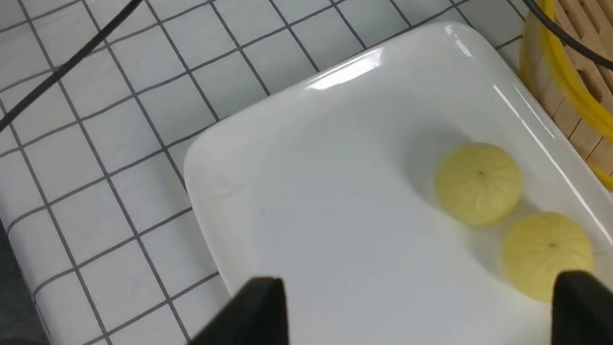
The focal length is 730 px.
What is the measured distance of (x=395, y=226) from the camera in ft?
1.59

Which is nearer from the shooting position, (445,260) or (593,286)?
(593,286)

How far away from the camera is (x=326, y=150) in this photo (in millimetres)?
513

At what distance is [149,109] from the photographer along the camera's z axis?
1.771 ft

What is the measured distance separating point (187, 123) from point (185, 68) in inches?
1.87

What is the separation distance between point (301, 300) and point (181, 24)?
23.8 centimetres

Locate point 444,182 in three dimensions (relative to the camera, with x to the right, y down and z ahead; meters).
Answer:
(0.088, 0.007, 0.464)

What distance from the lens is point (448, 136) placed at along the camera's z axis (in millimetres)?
511

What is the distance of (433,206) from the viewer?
1.606 ft

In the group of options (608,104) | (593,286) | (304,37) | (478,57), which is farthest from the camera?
(304,37)

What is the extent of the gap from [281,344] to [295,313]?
35.5cm

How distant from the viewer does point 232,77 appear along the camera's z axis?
549 mm

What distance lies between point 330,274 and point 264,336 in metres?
0.38

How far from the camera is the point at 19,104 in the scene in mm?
545

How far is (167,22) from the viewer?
574mm

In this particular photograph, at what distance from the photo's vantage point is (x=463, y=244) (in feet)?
1.56

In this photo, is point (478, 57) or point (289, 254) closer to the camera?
point (289, 254)

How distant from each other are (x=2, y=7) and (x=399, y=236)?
0.35 metres

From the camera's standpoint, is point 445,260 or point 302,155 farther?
point 302,155

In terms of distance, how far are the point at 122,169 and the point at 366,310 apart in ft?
0.64

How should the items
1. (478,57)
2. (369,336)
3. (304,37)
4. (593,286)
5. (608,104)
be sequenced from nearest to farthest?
(593,286) < (369,336) < (608,104) < (478,57) < (304,37)

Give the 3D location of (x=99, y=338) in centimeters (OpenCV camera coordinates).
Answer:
(-12.4, 10.0, 46.9)

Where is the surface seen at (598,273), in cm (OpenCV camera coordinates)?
(18.4, 6.4, 45.2)
